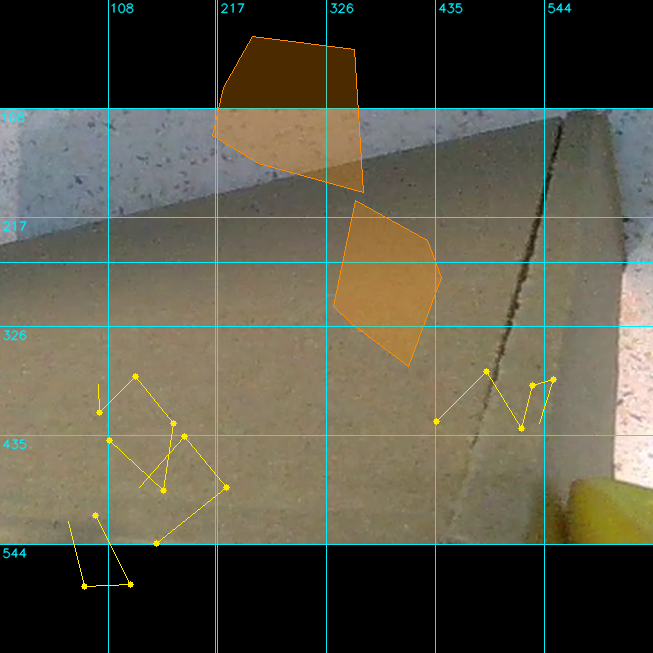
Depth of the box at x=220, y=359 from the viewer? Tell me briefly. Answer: I'd say 13.8 cm.
